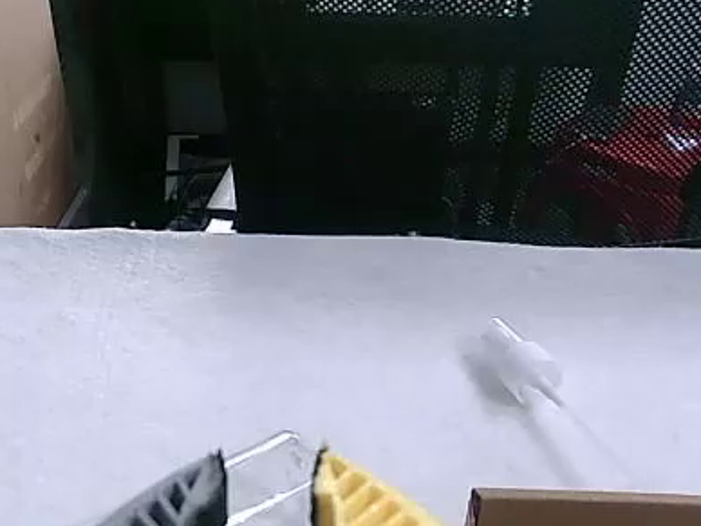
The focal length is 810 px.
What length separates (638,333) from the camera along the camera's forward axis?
0.401 metres

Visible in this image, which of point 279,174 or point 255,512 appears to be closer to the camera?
point 255,512

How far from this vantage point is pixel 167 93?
163.0 centimetres

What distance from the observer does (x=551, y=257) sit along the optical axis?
1.501 feet

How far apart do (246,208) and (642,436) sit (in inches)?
14.31

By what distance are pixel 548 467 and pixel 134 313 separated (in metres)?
0.202

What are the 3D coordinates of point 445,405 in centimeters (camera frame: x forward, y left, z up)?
(34.6, -4.0, -6.1)

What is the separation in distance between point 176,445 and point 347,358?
3.60 inches

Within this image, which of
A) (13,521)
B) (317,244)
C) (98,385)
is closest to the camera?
(13,521)

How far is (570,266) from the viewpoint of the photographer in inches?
17.78

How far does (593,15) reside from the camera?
1.683ft

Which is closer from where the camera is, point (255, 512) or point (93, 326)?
point (255, 512)

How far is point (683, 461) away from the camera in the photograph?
1.074ft

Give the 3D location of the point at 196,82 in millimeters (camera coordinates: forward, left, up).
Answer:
(1621, 307, 358)

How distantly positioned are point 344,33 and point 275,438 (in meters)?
0.290

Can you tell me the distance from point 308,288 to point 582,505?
208 mm

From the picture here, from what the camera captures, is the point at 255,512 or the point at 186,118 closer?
the point at 255,512

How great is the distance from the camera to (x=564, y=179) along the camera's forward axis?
596 mm

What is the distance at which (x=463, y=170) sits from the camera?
58.9 centimetres

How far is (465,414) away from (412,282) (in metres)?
0.101

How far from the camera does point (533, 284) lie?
0.433 meters

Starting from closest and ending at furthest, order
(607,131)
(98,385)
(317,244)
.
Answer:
(98,385) < (317,244) < (607,131)

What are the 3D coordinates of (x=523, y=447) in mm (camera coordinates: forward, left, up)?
(328, -69, -74)
